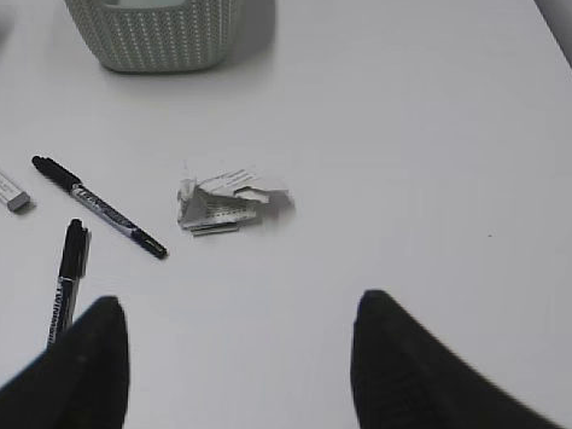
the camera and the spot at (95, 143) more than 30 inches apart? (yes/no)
No.
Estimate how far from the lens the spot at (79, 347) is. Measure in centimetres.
Roughly 9.3 centimetres.
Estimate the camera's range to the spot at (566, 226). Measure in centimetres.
Roughly 41.3 centimetres.
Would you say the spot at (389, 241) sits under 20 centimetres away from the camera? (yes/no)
No.
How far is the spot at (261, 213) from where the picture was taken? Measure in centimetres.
Roughly 41.8 centimetres.
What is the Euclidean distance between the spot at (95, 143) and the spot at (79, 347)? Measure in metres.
Roughly 0.391 metres.
